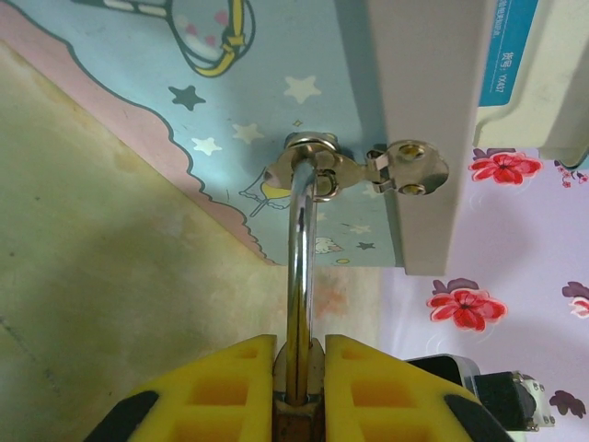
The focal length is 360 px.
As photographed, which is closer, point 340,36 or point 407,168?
point 340,36

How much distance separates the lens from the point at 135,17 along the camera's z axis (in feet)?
0.172

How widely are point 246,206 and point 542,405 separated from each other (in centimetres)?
17.3

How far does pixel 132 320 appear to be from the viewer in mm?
85

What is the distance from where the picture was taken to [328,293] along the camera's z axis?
0.264m

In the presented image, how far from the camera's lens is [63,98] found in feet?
0.229

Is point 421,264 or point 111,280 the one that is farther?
point 421,264

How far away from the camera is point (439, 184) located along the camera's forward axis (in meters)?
0.078

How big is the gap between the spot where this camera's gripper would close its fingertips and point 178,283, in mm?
37

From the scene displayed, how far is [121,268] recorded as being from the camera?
0.083 meters

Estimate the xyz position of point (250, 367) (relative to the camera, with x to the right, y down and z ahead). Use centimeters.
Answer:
(-0.9, 3.0, 7.4)

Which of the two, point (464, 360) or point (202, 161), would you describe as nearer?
point (202, 161)

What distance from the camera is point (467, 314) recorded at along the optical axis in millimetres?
603

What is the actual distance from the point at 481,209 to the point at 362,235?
2.088ft

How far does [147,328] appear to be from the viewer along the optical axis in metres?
0.090

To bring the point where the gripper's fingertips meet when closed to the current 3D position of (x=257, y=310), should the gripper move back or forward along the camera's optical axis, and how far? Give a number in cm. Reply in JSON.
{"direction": "forward", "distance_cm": 5.5}

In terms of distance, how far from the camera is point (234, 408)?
60 mm

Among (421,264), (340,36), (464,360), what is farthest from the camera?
(464,360)

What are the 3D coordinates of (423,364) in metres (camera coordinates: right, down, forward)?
(0.065, 0.072, 0.180)

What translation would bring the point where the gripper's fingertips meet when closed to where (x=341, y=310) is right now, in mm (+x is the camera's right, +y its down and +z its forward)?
(39, 47, 213)

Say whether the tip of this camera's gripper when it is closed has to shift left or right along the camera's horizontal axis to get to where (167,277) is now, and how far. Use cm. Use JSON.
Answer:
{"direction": "left", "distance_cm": 3.6}

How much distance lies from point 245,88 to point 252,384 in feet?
0.177

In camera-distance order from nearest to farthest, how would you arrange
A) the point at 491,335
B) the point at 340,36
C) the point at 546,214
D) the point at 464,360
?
the point at 340,36 < the point at 464,360 < the point at 491,335 < the point at 546,214

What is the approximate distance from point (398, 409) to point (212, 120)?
6.3 centimetres

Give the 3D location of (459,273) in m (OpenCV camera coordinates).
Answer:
(0.290, 0.092, 0.632)

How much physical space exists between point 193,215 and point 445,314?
1.972ft

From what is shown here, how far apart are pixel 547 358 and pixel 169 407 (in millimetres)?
658
